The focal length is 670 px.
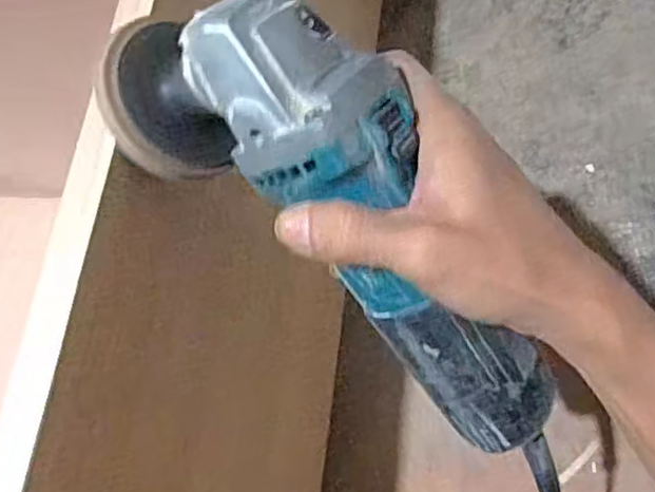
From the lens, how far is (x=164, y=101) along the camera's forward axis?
31.9 cm

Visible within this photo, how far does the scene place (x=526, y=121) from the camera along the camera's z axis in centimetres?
67.6

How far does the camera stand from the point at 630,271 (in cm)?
61.6

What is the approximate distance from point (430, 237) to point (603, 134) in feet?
1.591

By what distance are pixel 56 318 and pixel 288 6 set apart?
0.518 feet

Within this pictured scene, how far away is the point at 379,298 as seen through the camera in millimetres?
299

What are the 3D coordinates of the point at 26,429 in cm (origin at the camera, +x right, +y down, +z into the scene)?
(-11.3, 7.0, 28.9)

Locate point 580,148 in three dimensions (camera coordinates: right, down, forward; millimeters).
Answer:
(261, -101, 659)

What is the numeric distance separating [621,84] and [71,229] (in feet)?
1.891

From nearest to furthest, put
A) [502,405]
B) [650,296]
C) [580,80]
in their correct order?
1. [502,405]
2. [650,296]
3. [580,80]

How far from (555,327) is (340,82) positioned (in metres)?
0.133

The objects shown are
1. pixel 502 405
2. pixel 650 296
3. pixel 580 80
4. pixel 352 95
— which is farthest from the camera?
pixel 580 80

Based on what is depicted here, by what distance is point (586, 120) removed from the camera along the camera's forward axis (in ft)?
2.189

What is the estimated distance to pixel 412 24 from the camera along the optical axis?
74.6cm

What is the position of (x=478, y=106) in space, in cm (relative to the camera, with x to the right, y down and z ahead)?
(16.3, -15.1, 70.3)

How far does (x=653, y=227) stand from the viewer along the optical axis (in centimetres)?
62.0

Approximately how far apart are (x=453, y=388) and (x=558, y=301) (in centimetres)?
7.7

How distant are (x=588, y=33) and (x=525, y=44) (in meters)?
0.071

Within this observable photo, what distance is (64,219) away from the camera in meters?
0.314

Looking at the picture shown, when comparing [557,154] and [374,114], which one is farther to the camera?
[557,154]

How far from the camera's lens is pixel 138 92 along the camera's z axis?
1.046ft

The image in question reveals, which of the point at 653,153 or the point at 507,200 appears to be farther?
the point at 653,153

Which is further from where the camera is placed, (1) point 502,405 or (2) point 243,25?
(1) point 502,405
